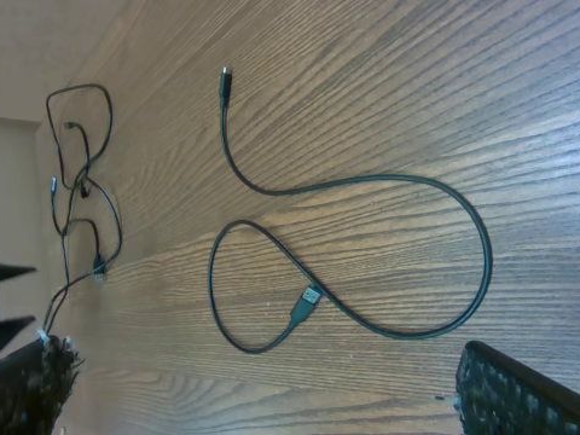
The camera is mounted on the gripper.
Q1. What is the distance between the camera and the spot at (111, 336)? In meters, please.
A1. 0.635 meters.

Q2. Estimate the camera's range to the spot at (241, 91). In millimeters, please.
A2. 403 millimeters.

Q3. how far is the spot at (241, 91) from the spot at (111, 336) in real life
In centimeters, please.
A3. 47.1 centimeters.

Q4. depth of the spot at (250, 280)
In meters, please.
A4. 0.400 meters.

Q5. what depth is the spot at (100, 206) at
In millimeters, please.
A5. 649 millimeters.

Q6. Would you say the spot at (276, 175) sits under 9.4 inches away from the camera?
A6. No.

